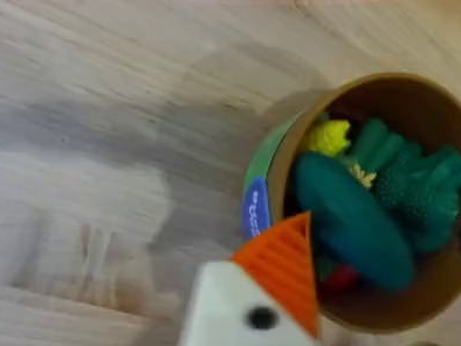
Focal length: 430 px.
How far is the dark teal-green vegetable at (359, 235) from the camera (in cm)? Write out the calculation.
True span ≈ 8.5 cm
Endpoints: (297, 163), (404, 287)
Span in pixels = √((404 - 297)² + (287 - 163)²) = 164 px
Distance = focal length · true span / span in pixels = 430 · 8.5 / 164 = 22.3 cm
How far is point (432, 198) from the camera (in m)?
0.238
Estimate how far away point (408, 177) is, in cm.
24.6
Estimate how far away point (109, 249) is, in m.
0.259
